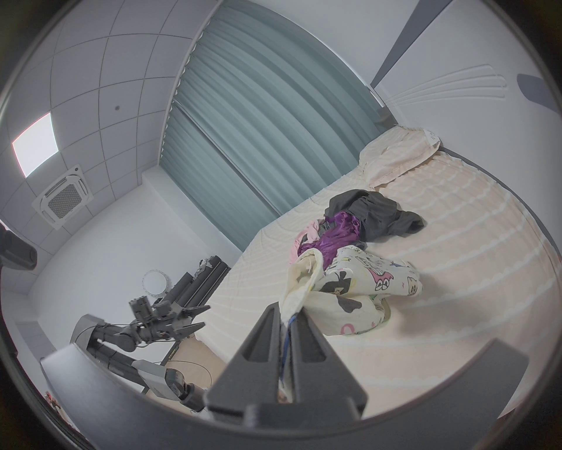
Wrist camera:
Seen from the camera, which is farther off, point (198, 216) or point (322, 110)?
Point (198, 216).

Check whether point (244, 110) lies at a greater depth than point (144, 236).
No.

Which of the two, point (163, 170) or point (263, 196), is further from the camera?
Point (163, 170).

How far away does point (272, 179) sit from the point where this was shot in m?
1.91 metres.

